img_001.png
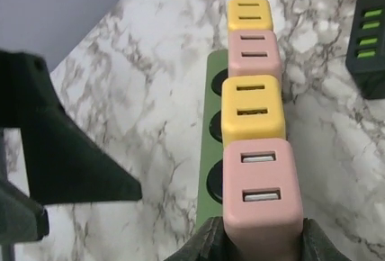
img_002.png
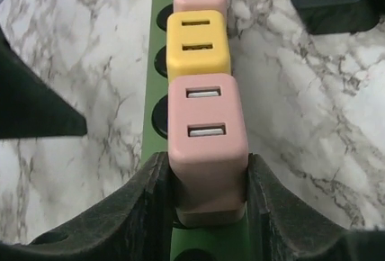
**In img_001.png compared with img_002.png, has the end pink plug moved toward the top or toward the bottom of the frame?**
Toward the bottom.

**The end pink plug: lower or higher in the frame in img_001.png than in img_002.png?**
Lower.

